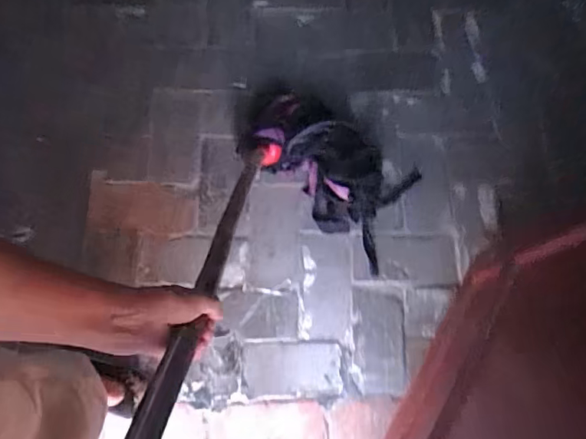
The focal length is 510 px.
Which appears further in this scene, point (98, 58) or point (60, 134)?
point (98, 58)

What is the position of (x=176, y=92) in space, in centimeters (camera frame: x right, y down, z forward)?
(-28.6, -31.2, 124.9)

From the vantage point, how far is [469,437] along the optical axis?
735 millimetres

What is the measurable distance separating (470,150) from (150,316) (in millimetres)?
1015

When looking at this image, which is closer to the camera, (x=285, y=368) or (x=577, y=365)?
(x=577, y=365)

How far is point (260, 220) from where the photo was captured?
1151 millimetres

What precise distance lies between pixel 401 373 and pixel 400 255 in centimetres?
25.8

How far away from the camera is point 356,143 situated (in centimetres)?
112.9

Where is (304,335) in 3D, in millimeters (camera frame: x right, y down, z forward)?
(26, 253, 1103)

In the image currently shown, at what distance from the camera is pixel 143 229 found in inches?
46.40

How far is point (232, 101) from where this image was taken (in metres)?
1.24

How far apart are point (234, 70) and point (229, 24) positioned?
12.4 cm

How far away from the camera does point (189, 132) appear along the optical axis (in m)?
1.23

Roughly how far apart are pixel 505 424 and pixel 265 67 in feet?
3.61

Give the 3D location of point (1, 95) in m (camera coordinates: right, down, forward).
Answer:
(-0.702, -0.298, 1.221)

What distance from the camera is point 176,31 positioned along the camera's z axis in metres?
1.35

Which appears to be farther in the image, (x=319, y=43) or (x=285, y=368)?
(x=319, y=43)

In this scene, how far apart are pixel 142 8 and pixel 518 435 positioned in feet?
4.17

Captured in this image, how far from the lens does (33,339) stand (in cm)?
38.6

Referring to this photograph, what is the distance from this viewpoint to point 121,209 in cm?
118.8

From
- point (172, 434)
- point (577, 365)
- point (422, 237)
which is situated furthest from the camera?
point (422, 237)

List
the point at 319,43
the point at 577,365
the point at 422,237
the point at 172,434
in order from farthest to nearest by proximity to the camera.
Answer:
1. the point at 319,43
2. the point at 422,237
3. the point at 172,434
4. the point at 577,365
